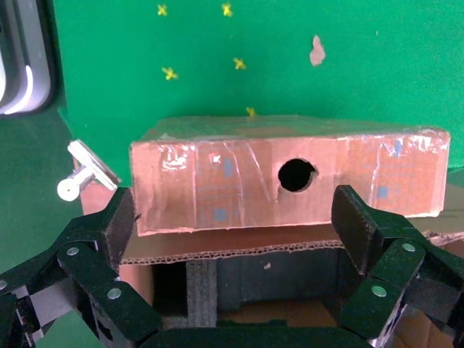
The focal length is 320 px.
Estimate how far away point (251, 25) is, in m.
0.364
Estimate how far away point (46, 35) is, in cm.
36.2
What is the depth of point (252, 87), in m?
0.382
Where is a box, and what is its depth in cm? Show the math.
Location: (231, 172)
Endpoints: (132, 178), (447, 158)
Apparent size = √((447 - 132)² + (178 - 158)²) = 316 px
Physical size ≈ 17.2 cm
Distance from the camera = focal length · physical size / apparent size = 320 · 17.2 / 316 = 17.4 cm
